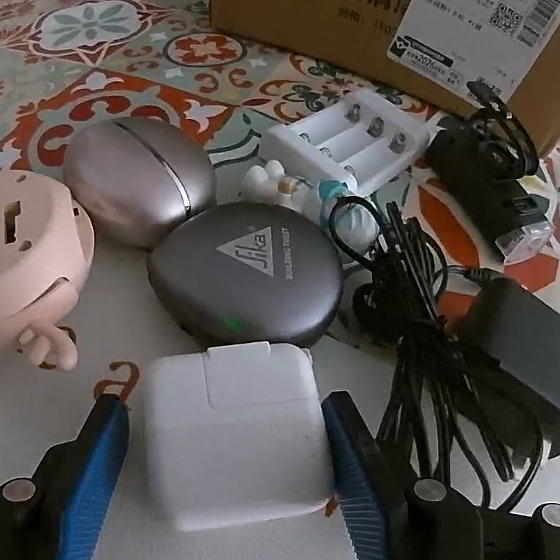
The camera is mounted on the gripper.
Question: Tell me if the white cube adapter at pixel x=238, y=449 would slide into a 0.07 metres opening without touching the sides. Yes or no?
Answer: Yes.

